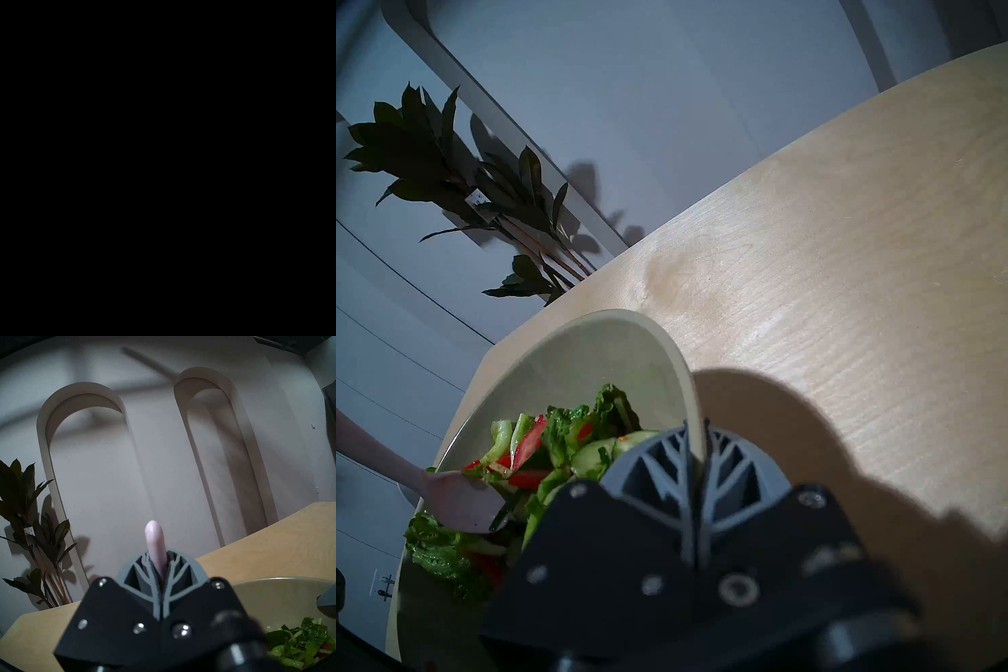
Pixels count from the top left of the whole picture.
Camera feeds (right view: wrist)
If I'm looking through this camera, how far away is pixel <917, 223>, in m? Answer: 0.207
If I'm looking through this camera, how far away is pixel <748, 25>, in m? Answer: 1.082
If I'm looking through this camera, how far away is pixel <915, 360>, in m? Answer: 0.159
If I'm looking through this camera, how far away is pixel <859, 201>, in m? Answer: 0.257
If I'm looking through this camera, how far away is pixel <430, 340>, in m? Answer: 2.470
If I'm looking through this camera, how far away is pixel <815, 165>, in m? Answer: 0.337
